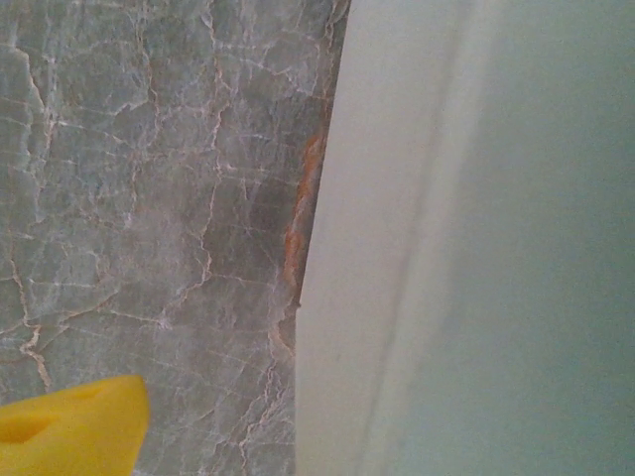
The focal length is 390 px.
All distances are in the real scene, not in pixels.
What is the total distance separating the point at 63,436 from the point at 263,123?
3.83 inches

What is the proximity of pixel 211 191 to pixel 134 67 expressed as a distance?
45 mm

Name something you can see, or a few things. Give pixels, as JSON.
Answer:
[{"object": "box", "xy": [476, 248]}]

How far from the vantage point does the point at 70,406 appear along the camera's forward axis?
0.243 ft

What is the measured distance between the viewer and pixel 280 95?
12.4cm

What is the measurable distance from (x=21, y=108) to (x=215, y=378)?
115mm

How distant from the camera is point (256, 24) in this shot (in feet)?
0.388

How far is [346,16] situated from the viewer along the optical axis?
11.8 centimetres

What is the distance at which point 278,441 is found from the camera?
161mm

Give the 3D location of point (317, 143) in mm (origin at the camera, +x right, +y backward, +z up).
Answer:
(2, -128, 31)

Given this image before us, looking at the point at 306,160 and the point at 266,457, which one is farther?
the point at 266,457

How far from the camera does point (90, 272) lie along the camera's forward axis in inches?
5.48

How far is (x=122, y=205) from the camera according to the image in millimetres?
133

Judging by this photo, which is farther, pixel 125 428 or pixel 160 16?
pixel 160 16

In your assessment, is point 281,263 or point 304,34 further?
point 281,263

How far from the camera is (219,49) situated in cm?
12.0

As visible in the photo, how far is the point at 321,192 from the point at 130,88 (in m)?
0.069

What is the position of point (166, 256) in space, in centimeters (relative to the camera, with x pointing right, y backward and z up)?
(-5.2, -13.8, -0.6)
